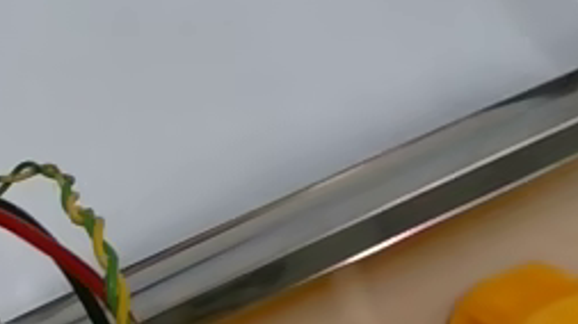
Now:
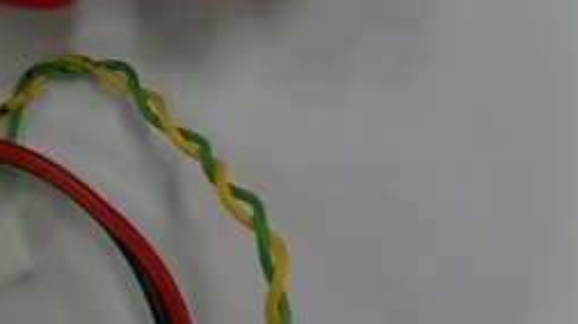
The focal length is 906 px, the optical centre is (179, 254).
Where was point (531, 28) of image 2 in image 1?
out of view
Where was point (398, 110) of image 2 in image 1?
out of view
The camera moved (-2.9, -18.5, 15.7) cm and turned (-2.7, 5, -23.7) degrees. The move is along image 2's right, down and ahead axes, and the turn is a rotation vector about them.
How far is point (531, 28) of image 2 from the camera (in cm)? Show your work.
Match in image 1: out of view, so can't triangulate
Depth by eye: about 9.8 cm
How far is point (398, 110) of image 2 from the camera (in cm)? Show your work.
Match in image 1: out of view, so can't triangulate
Depth by eye: about 10.0 cm
